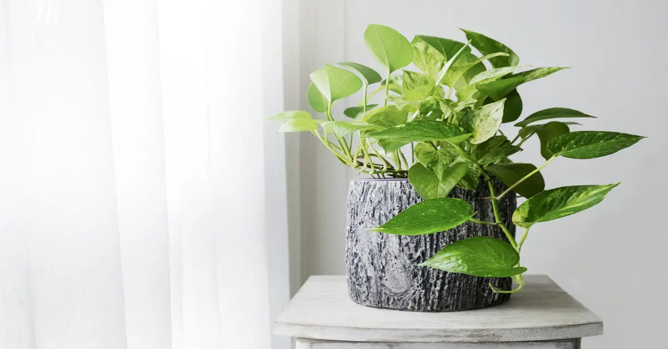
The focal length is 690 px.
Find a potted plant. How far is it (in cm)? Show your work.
Position in the image: (444, 169)
Edges: (398, 33), (484, 305)
Apparent span = sqrt((484 - 398)**2 + (305 - 33)**2) = 285 px
True span ~ 27.1 cm
Distance from the camera = focal length * true span / apparent span = 690 * 27.1 / 285 = 65.6 cm
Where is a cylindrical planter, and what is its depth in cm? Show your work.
Position in the image: (403, 253)
Edges: (346, 240), (511, 280)
Apparent span = sqrt((511 - 346)**2 + (280 - 240)**2) = 170 px
True span ~ 16.4 cm
Distance from the camera = focal length * true span / apparent span = 690 * 16.4 / 170 = 66.6 cm
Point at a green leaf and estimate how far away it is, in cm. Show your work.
Position in the image: (559, 203)
Edges: (512, 218), (618, 184)
Apparent span = sqrt((618 - 512)**2 + (218 - 184)**2) = 111 px
True span ~ 9.7 cm
Distance from the camera = focal length * true span / apparent span = 690 * 9.7 / 111 = 60.3 cm
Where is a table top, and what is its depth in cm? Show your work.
Position in the image: (466, 325)
Edges: (279, 318), (600, 320)
Apparent span = sqrt((600 - 279)**2 + (320 - 318)**2) = 321 px
True span ~ 30.0 cm
Distance from the camera = focal length * true span / apparent span = 690 * 30.0 / 321 = 64.5 cm
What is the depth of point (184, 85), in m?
0.674
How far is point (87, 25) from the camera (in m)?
0.505
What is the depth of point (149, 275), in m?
0.577
